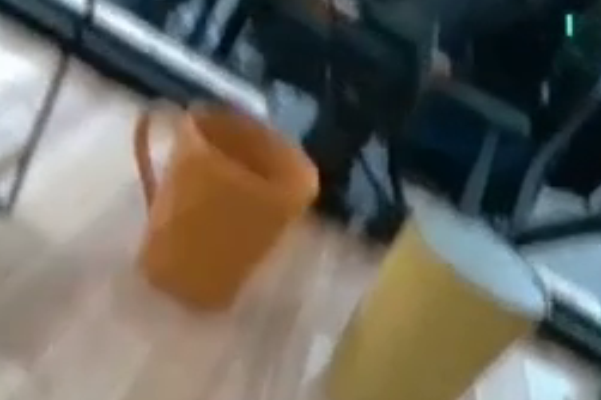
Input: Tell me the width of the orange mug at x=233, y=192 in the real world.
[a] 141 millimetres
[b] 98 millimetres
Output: [b] 98 millimetres
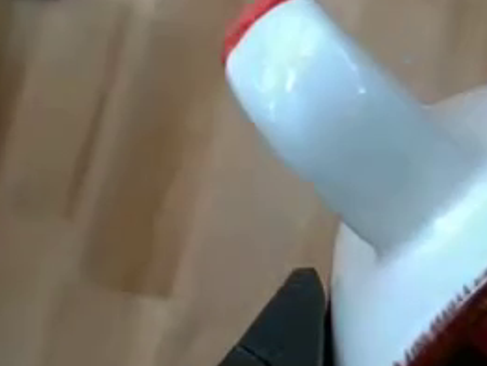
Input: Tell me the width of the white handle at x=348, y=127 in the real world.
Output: 15 millimetres
